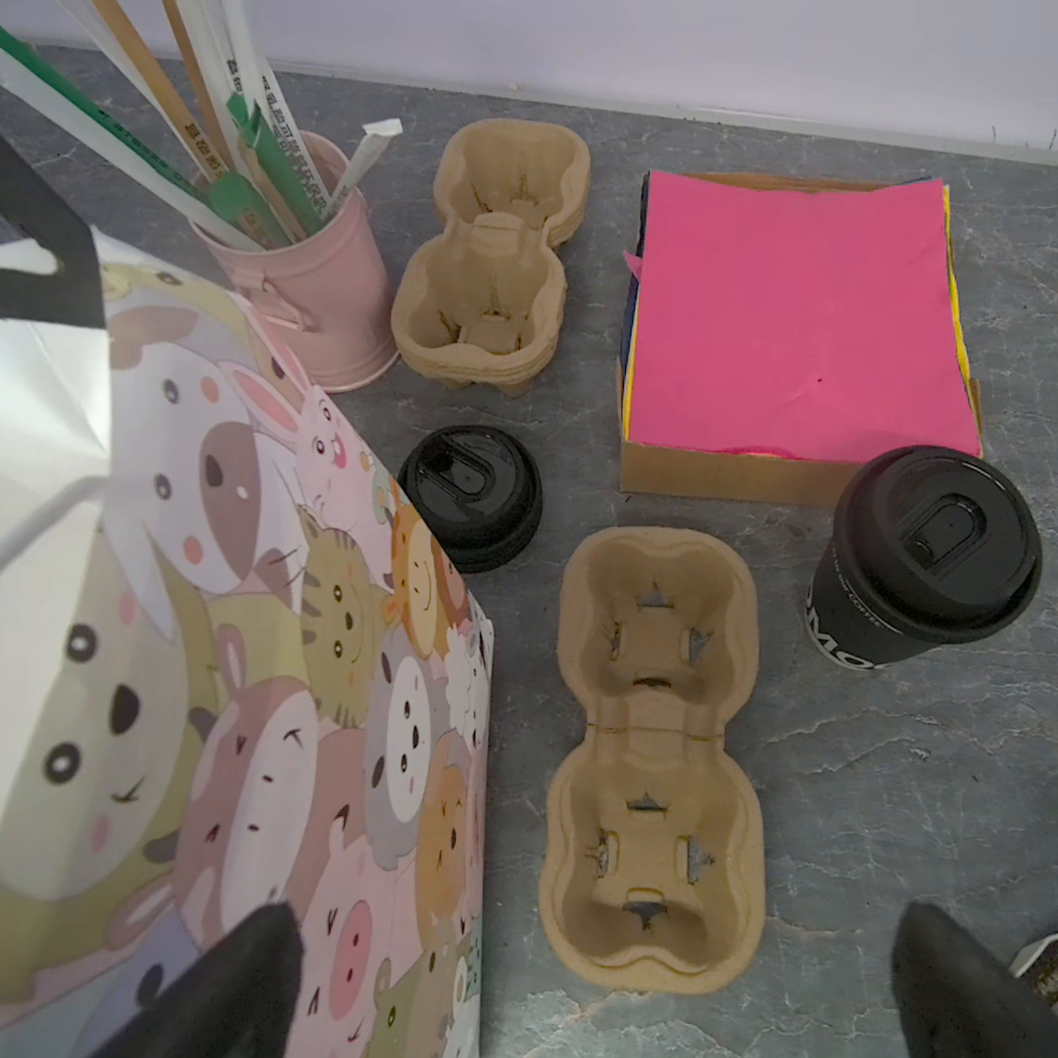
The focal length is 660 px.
In a mirror-image copy of this photo, is the black lidded cup to the right or left of the brown pulp cup carrier?
left
Tallying items from right to left across the image, does the brown pulp cup carrier get tallied before the black lidded cup?
no
